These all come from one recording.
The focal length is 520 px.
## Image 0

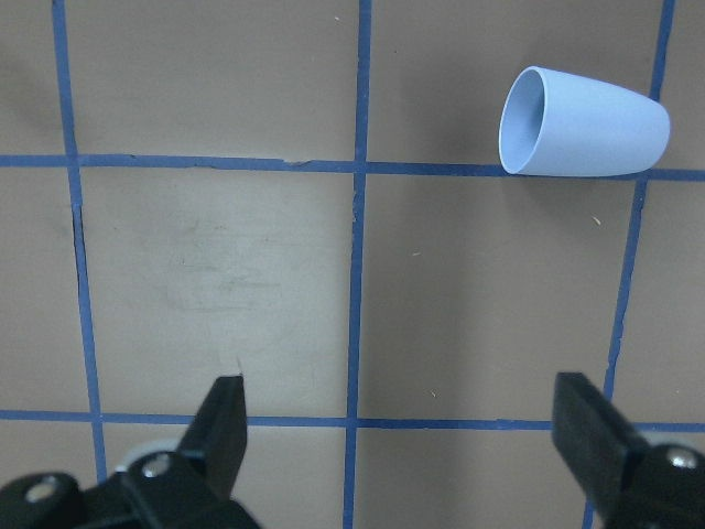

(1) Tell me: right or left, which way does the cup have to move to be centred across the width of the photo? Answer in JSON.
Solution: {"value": "left"}
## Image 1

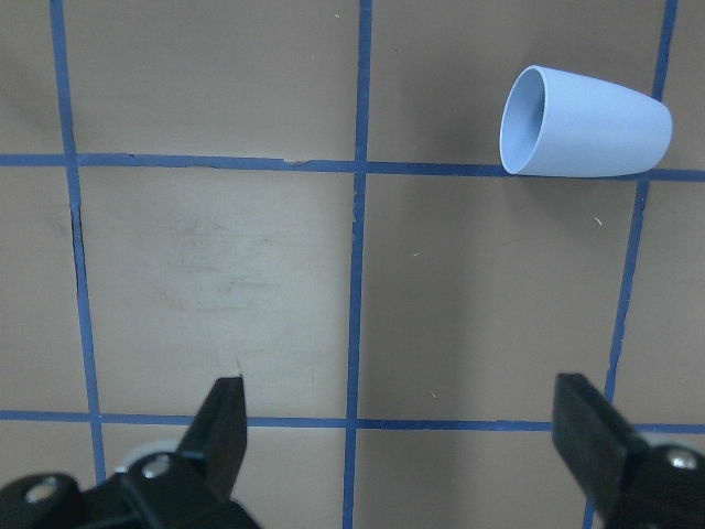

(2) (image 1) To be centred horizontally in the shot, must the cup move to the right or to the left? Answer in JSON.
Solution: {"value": "left"}
